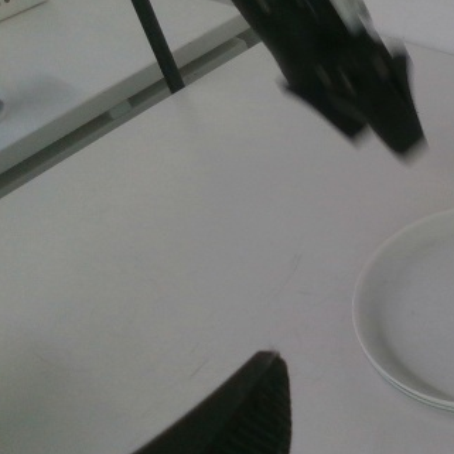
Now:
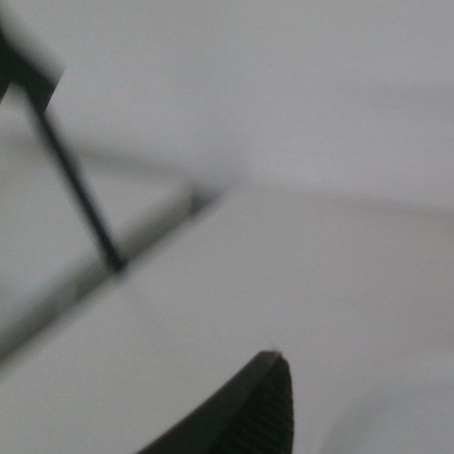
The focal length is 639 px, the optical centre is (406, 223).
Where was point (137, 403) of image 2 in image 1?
[191, 217]
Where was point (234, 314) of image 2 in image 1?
[288, 146]
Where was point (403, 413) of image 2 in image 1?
[452, 259]
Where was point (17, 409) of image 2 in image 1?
[74, 208]
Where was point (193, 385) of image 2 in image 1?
[245, 207]
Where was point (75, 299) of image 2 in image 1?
[131, 113]
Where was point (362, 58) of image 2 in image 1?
out of view
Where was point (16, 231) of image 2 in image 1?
[73, 40]
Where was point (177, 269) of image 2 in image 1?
[233, 96]
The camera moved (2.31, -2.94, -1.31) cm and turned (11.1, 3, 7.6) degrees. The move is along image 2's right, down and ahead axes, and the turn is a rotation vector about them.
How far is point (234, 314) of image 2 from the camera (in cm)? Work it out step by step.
Same point in image 1: (288, 146)
Lens distortion: small
Without the rotation = (288, 146) rotated by (-11.1, -3, -7.6) degrees = (252, 288)
Shift in y = 288 − 314 = -26 px
Pixels from centre = 288 − 223 = 65 px
Depth = (focal length × move down − pixels from centre × move ahead) / shift = (639 × (-2.94) − 65 × (-1.31)) / (-26) = (-1878.66 − (-85.15)) / (-26) = -1793.51 / (-26) = 69.0 cm
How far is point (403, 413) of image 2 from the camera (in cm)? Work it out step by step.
Same point in image 1: (452, 259)
Lens distortion: small
Without the rotation = (452, 259) rotated by (-11.1, -3, -7.6) degrees = (432, 381)
Shift in y = 381 − 413 = -32 px
Pixels from centre = 381 − 223 = 158 px
Depth = (focal length × move down − pixels from centre × move ahead) / shift = (639 × (-2.94) − 158 × (-1.31)) / (-32) = (-1878.66 − (-206.98)) / (-32) = -1671.68 / (-32) = 52.2 cm
